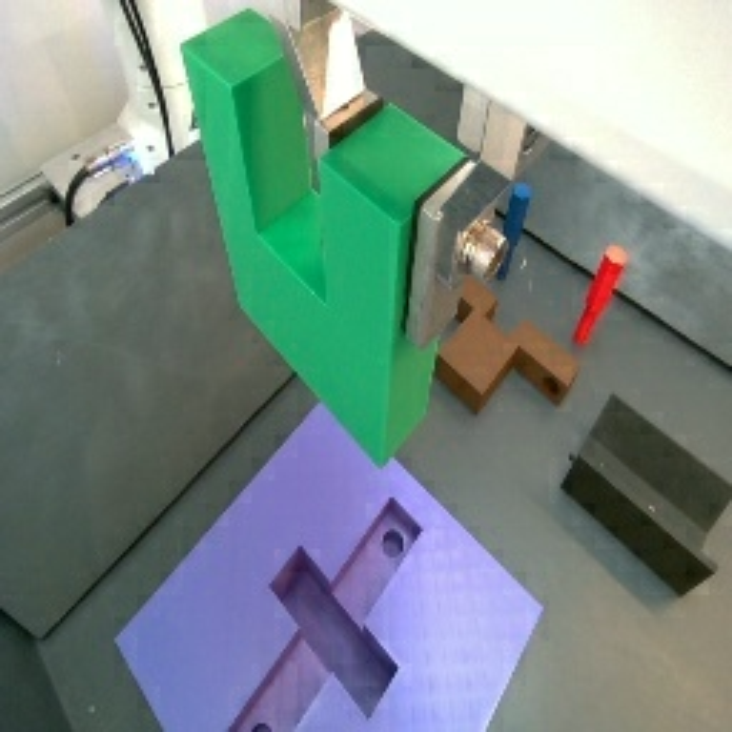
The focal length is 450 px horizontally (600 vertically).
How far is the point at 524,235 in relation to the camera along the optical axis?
621 millimetres

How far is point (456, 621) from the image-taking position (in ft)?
1.10

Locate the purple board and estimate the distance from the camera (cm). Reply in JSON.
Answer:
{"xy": [215, 616], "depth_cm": 33.7}

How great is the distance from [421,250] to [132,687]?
1.251 feet

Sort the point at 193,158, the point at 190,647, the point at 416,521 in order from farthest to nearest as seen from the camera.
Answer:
the point at 193,158, the point at 416,521, the point at 190,647

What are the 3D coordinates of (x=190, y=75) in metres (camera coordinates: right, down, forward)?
(-0.064, -0.084, 0.169)

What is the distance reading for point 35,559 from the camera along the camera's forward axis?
36.7 cm

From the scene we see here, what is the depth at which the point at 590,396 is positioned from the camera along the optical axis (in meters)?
0.49

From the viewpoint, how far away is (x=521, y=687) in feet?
1.19

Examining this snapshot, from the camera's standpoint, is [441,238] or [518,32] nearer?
[518,32]

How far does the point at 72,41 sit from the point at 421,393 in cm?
85.5

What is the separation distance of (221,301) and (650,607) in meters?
0.45

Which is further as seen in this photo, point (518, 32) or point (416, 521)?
point (416, 521)

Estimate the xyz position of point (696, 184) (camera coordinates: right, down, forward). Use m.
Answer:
(0.046, -0.019, 0.060)

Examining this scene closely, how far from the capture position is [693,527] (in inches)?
16.41

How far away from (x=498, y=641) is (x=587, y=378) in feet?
0.91

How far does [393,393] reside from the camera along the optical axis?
0.17 metres

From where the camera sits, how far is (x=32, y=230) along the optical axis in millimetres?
745
